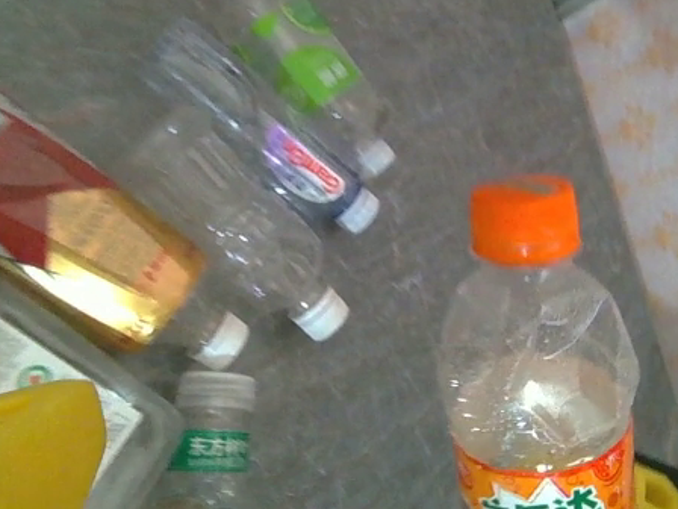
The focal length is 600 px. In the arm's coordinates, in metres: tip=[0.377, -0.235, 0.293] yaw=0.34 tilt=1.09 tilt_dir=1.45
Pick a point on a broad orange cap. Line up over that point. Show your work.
Broad orange cap: at (524, 218)
Where the gripper would land: (27, 447)
Error right in the image ≈ 0.058 m
Error up in the image ≈ 0.050 m
Image right, in the arm's axes = (cos(yaw), sin(yaw)) = (cos(0.34), sin(0.34)) = (0.943, 0.333)
Image up, in the arm's axes = (-sin(yaw), cos(yaw)) = (-0.333, 0.943)
Move = error right × image right + error up × image up = 0.058 × (0.943, 0.333) + 0.050 × (-0.333, 0.943) = (0.038, 0.066) m
Goal = tip + move = (0.377, -0.235) + (0.038, 0.066) = (0.415, -0.169) m
Distance to move = √(0.038² + 0.066²) = 0.076 m
Lined up to begin with (within 0.02 m)? 0.076 ≥ 0.02, so no
